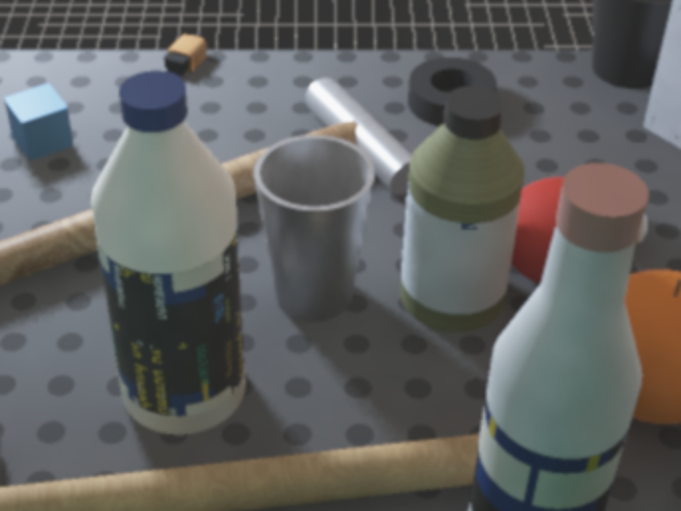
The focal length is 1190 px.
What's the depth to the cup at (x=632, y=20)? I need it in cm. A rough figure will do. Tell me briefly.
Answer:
Estimated at 83 centimetres.
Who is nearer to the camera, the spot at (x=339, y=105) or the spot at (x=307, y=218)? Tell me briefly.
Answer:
The spot at (x=307, y=218) is closer.
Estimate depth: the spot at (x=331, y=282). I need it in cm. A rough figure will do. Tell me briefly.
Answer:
Maybe 68 centimetres.
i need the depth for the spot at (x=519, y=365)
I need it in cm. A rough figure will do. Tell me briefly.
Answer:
Somewhere near 47 centimetres.
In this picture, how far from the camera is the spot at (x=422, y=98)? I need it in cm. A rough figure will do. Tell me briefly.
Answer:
Looks like 84 centimetres.
